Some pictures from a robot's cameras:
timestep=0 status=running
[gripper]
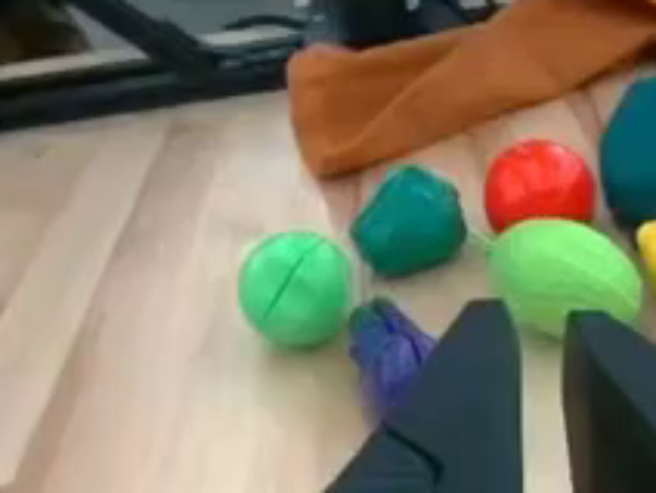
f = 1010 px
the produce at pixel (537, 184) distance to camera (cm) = 46
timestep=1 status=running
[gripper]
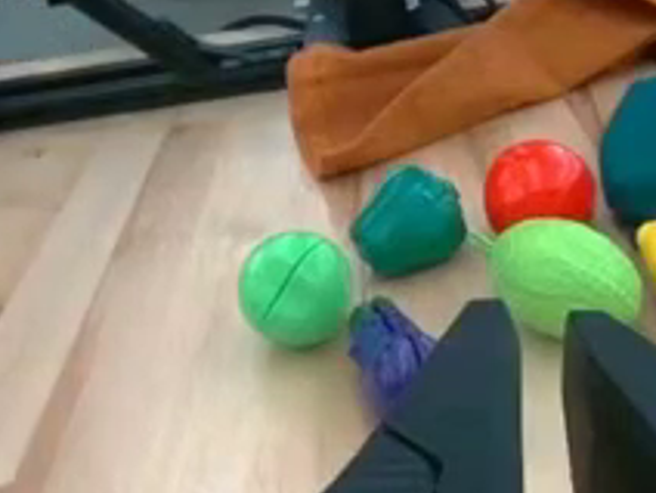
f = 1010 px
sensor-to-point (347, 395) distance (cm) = 41
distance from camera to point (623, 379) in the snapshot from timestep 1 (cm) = 9
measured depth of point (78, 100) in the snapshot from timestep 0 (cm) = 77
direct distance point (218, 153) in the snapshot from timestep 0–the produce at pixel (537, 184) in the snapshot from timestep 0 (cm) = 27
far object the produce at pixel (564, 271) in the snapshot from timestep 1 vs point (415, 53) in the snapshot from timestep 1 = point (415, 53) in the snapshot from timestep 1
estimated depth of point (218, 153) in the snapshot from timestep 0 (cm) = 67
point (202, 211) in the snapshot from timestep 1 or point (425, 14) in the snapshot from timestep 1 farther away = point (425, 14) in the snapshot from timestep 1
